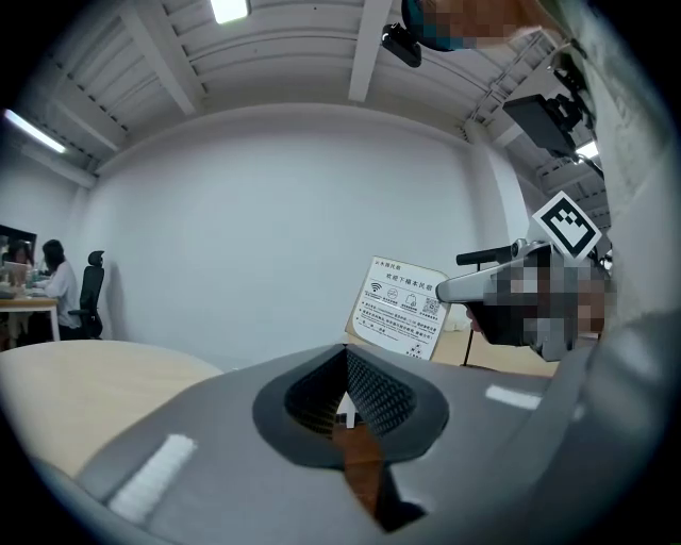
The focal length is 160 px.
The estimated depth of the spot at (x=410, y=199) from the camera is 116.4 cm.
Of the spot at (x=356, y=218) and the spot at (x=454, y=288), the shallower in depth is the spot at (x=454, y=288).
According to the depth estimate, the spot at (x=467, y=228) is 122.1 cm from the camera.
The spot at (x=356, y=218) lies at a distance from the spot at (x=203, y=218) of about 116.9 cm.
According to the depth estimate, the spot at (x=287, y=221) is 104.6 cm from the camera.
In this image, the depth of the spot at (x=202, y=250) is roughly 96.1 cm.
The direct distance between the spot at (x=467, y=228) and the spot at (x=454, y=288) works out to 152.3 cm.
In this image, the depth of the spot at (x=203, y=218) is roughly 97.4 cm.
